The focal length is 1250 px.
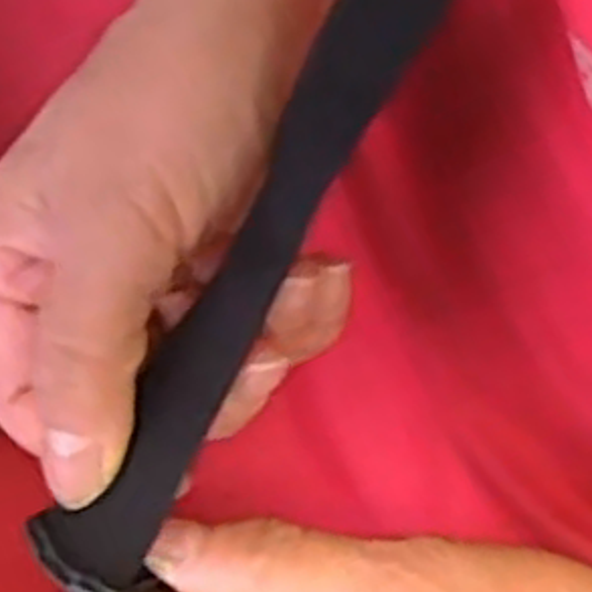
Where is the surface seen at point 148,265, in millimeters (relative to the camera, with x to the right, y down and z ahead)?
(-29, -6, 250)

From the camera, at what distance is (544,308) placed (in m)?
0.30

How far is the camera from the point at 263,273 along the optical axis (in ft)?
0.82

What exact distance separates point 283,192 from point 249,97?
21 mm

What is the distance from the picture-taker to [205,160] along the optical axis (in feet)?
0.83

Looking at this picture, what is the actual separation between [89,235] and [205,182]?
0.03 meters

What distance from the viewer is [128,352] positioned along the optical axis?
25.2 centimetres

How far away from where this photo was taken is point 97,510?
262mm

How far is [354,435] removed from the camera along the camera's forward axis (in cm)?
37.5

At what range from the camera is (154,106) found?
0.26 metres

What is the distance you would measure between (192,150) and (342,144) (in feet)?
0.10

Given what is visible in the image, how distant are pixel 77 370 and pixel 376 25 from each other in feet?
0.30

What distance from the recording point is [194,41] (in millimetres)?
257

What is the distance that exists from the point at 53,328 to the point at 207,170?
0.04m

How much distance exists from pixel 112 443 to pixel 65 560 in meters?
0.03

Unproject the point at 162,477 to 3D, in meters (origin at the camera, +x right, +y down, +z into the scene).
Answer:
(-0.027, 0.037, 0.258)

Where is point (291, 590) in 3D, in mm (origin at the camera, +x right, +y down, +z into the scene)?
(-1, 59, 257)

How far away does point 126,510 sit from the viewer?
0.26 metres
